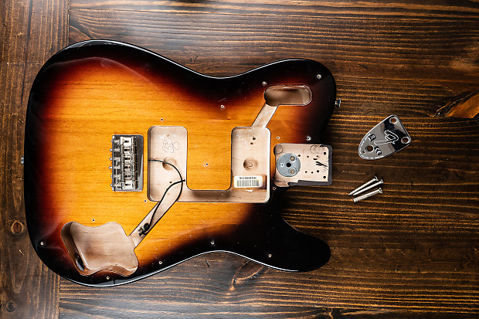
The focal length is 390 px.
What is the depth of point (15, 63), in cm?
56.7
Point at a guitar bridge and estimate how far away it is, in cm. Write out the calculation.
Pixel: (127, 163)
Opposite edges: (127, 135), (127, 191)
Size in the image = 191 - 135 = 56 px
Actual size: about 7.1 cm
Distance from the camera = focal length * actual size / size in the image = 390 * 7.1 / 56 = 49.4 cm
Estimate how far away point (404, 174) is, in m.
0.563
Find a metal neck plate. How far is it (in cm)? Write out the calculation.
Pixel: (384, 139)
Opposite edges: (359, 155), (403, 127)
Size in the image = sqrt((403 - 359)^2 + (155 - 127)^2) = 52 px
Actual size: about 7.4 cm
Distance from the camera = focal length * actual size / size in the image = 390 * 7.4 / 52 = 55.5 cm
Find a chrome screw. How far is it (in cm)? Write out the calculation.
Pixel: (368, 188)
Opposite edges: (352, 195), (383, 181)
Size in the image = sqrt((383 - 352)^2 + (195 - 181)^2) = 34 px
Actual size: about 4.7 cm
Distance from the camera = focal length * actual size / size in the image = 390 * 4.7 / 34 = 53.9 cm
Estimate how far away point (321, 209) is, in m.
0.559
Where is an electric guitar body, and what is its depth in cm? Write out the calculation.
Pixel: (168, 161)
Opposite edges: (25, 171), (331, 152)
Size in the image = sqrt((331 - 25)^2 + (171 - 152)^2) = 307 px
Actual size: about 39.3 cm
Distance from the camera = focal length * actual size / size in the image = 390 * 39.3 / 307 = 49.9 cm
